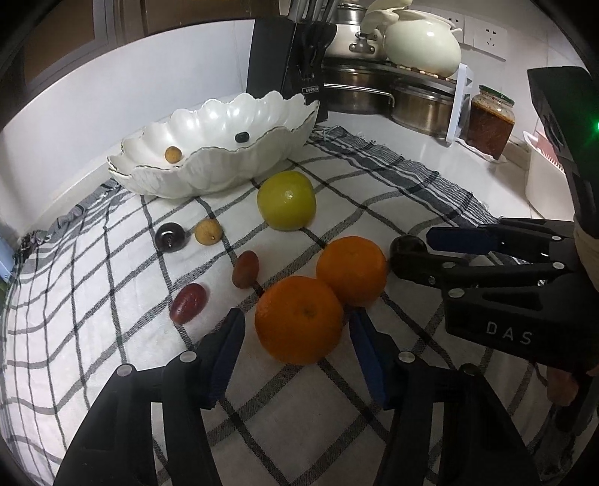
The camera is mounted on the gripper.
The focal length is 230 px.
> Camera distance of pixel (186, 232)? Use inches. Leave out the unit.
7.9
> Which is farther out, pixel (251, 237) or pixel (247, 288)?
pixel (251, 237)
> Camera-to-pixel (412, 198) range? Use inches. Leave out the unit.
8.5
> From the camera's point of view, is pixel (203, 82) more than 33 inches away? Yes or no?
No.
